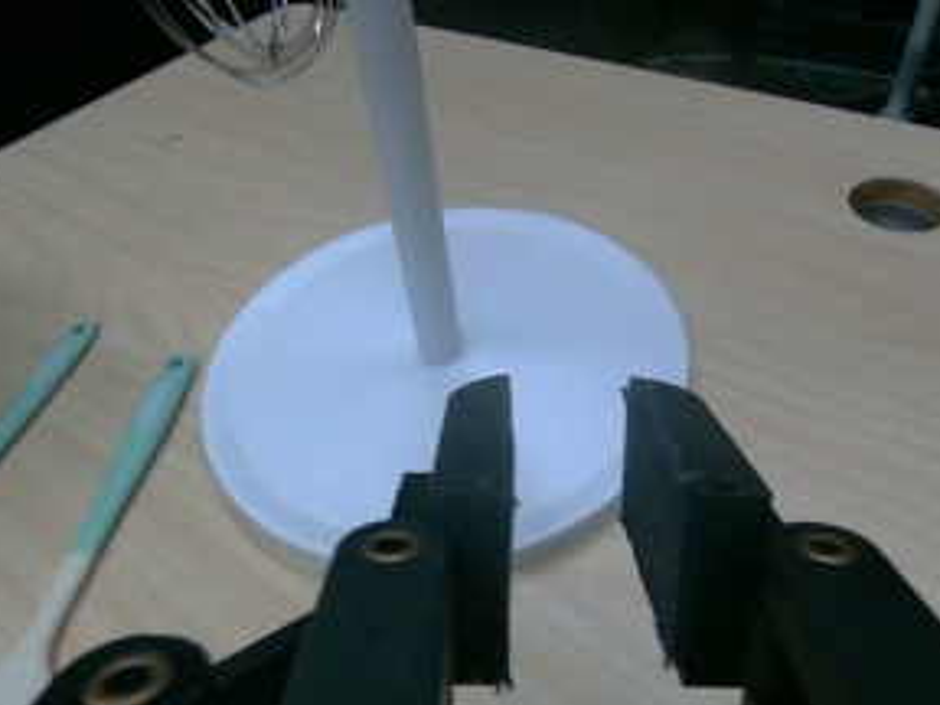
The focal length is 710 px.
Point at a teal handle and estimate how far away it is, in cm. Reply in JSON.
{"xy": [164, 396], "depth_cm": 31.1}
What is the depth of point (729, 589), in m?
0.07
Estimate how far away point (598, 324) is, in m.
0.31
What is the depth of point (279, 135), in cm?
47.7
